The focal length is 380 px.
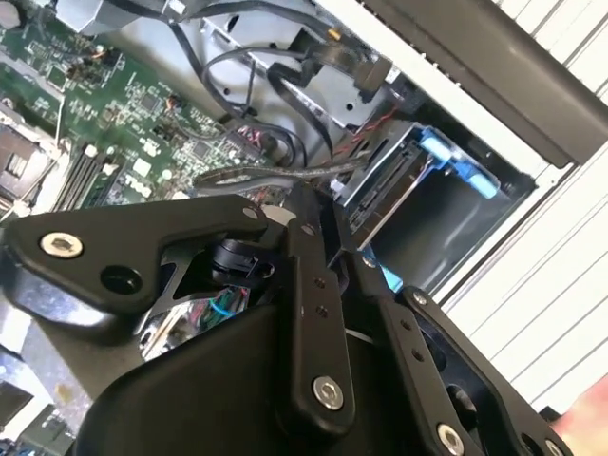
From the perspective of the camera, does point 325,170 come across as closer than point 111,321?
No

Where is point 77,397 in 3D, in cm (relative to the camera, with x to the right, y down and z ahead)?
(-3.6, 2.8, 6.0)

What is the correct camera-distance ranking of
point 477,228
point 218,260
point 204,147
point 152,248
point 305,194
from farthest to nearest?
point 204,147
point 477,228
point 305,194
point 218,260
point 152,248

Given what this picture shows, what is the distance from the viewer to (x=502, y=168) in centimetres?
19.4

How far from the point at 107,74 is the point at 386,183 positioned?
265 mm

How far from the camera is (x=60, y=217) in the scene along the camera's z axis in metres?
0.07

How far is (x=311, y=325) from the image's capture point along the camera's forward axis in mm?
79

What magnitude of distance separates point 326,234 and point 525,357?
369 mm

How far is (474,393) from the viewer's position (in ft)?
0.31

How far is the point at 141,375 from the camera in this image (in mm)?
61

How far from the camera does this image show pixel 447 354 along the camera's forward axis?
10.4cm

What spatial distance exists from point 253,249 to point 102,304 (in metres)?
0.05

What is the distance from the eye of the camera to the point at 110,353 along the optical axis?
67 mm

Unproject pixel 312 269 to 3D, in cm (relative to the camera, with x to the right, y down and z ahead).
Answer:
(0.2, 1.1, 9.9)

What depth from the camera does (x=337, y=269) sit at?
127 mm

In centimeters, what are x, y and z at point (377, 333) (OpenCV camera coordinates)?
(1.9, 2.7, 9.4)

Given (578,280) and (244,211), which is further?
(578,280)

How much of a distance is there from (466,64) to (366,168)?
0.08 meters

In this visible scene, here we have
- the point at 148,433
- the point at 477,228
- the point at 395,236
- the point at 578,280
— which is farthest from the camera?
the point at 578,280

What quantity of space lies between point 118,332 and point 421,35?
167 millimetres

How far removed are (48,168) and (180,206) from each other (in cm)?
32.3

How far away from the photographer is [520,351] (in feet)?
1.30

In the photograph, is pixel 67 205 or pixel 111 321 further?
pixel 67 205
